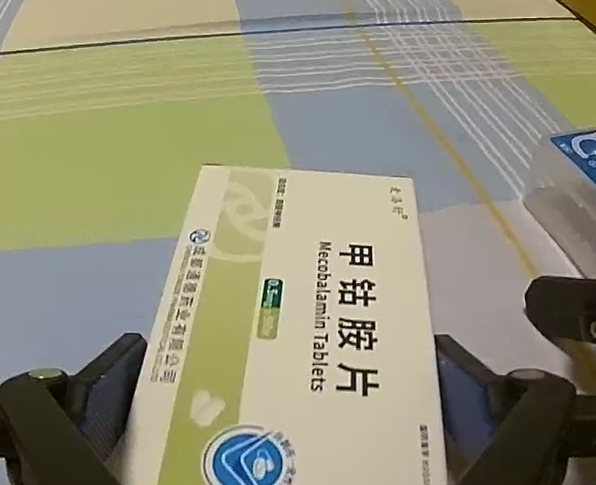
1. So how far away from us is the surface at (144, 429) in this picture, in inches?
About 4.8 in.
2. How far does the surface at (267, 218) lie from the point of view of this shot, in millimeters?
About 170 mm.
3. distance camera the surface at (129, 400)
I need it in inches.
About 5.0 in.
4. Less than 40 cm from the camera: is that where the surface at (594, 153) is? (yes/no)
Yes.
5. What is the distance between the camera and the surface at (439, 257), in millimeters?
About 210 mm.
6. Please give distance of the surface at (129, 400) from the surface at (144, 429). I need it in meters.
About 0.008 m.
